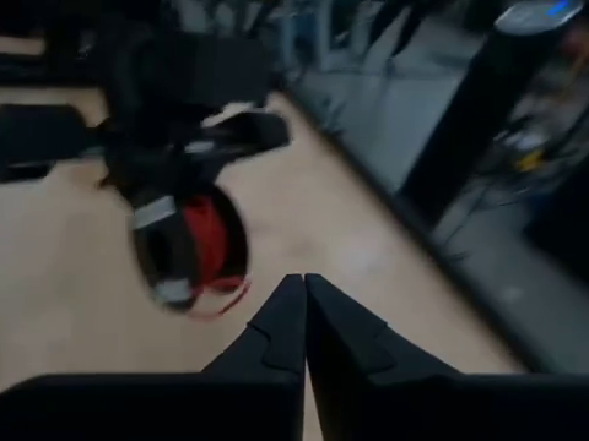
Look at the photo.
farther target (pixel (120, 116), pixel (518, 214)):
pixel (518, 214)
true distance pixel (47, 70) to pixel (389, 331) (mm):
664
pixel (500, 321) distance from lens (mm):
423
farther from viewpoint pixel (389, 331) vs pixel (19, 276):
pixel (19, 276)
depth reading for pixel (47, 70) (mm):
560
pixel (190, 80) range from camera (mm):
196
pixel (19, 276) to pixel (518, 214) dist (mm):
2415
